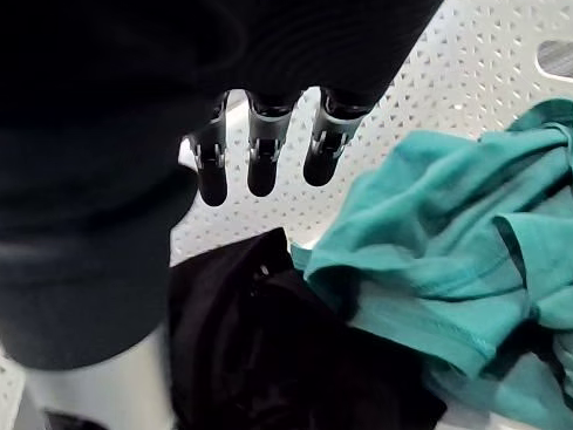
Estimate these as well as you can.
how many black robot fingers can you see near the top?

there are three of them.

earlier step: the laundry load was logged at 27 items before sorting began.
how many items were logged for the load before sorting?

27 items

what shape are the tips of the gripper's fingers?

they're rounded at the ends.

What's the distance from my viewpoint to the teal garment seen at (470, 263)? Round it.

The teal garment seen at (470, 263) sits about 19 centimeters away.

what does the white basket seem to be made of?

perforated plastic

